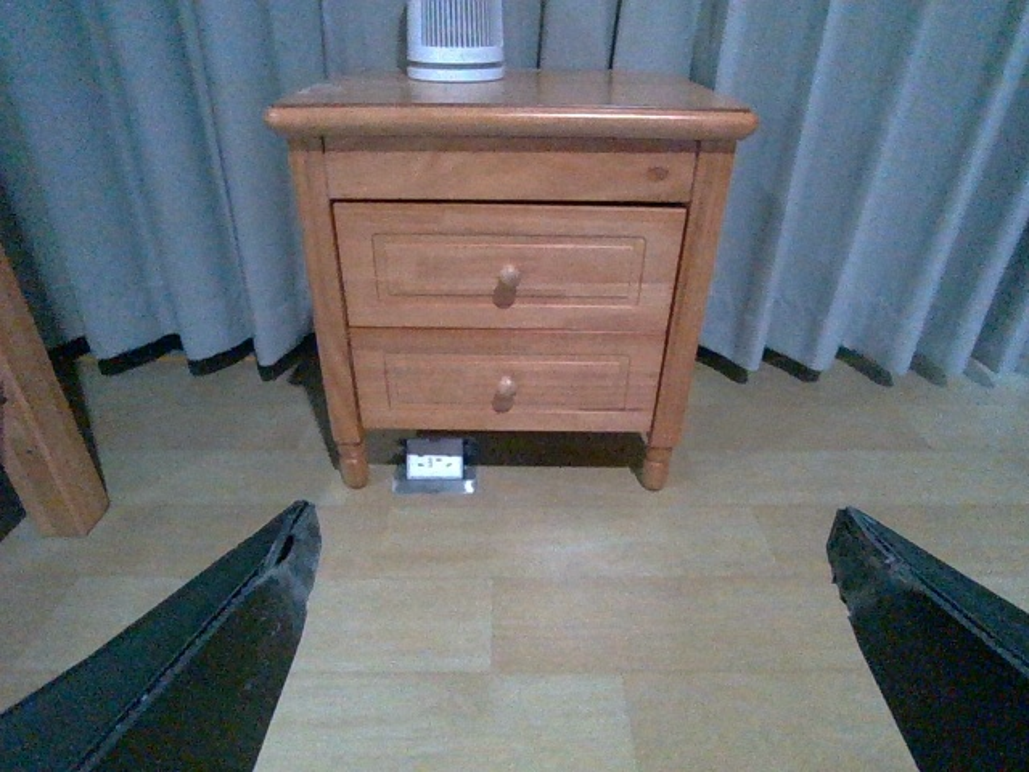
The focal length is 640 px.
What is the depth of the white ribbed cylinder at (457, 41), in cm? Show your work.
Real size ≈ 11.1 cm
Opposite edges: (407, 41), (504, 41)
Size in pixels = 504 − 407 = 97 px
Depth = focal length × real size ÷ size in pixels = 640 × 11.1 ÷ 97 = 73.2 cm
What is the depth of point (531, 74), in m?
0.813
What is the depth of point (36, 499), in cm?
75.5
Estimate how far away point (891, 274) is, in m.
1.015
